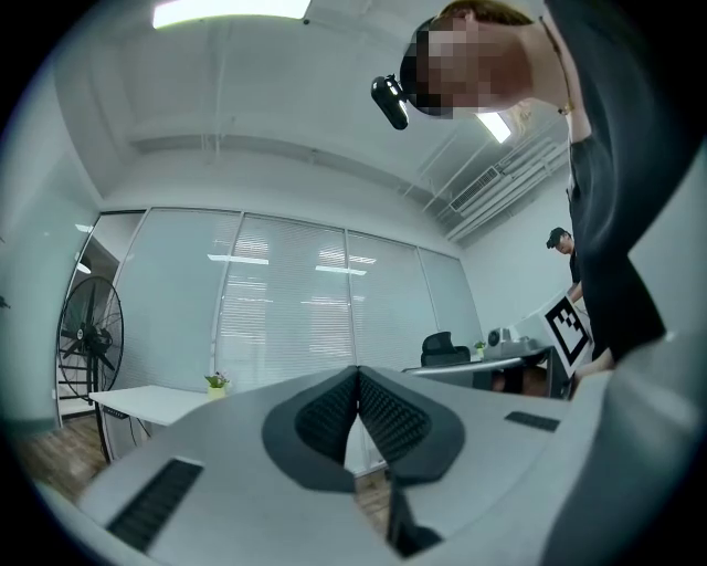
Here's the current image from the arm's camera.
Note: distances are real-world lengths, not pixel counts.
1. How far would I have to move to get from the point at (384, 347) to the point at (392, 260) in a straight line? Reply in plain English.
Straight-line distance, the point at (384, 347) to the point at (392, 260): 0.95 m.
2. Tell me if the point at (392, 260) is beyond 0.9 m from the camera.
Yes
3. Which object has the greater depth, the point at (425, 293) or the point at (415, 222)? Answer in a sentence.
Seen from the camera, of the point at (425, 293) and the point at (415, 222) the further one is the point at (415, 222).
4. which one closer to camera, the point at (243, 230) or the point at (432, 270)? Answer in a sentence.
Comparing the point at (243, 230) and the point at (432, 270), the smaller distance from the camera belongs to the point at (243, 230).
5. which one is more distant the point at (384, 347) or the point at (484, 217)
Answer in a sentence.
Of the point at (384, 347) and the point at (484, 217), the one sitting further away is the point at (484, 217).
